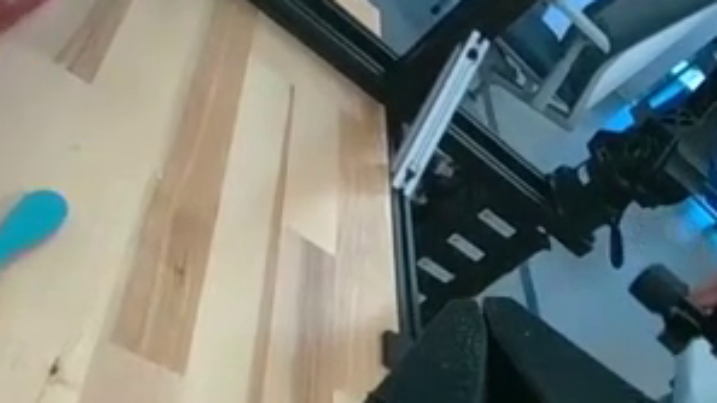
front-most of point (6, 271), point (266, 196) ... point (6, 271)
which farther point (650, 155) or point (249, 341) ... point (650, 155)
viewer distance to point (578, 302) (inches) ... 119.9
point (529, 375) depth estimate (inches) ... 3.1
